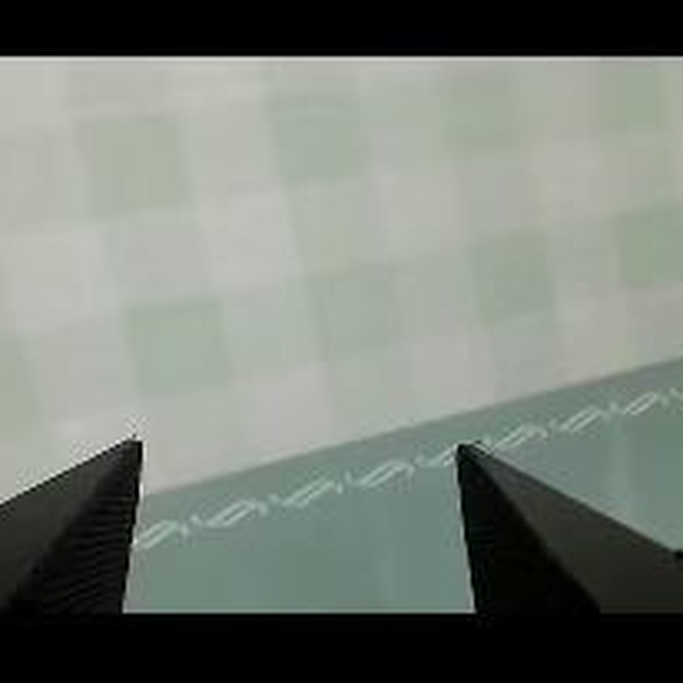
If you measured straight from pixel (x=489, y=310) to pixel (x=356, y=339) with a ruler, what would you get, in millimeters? Roughly 67 millimeters.
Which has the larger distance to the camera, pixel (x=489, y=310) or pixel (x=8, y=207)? Pixel (x=489, y=310) is the farther one.
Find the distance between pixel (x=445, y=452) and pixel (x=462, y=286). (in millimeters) roughly 78 millimeters
